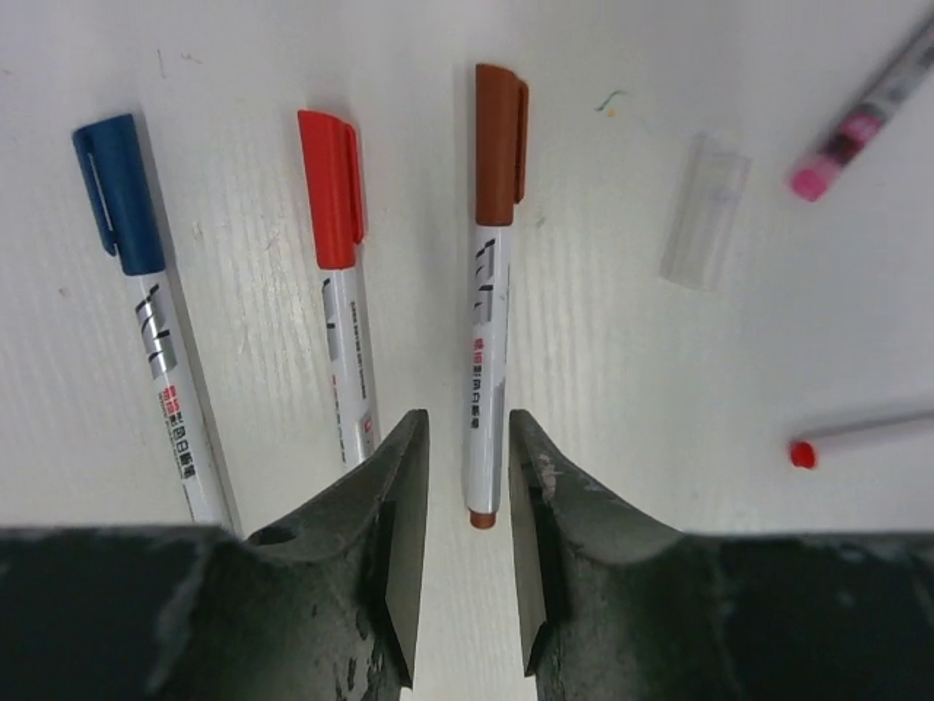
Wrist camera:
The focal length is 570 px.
If the blue pen seen at (105, 145) were removed, would the number of items to the right of the gripper, from the camera's view, go down?
A) no B) yes
=> A) no
Between the red-capped pen seen at (329, 139) and the blue pen seen at (105, 145), which would max() with key set to pixel x return, the red-capped pen seen at (329, 139) or the blue pen seen at (105, 145)?
A) the red-capped pen B) the blue pen
=> A) the red-capped pen
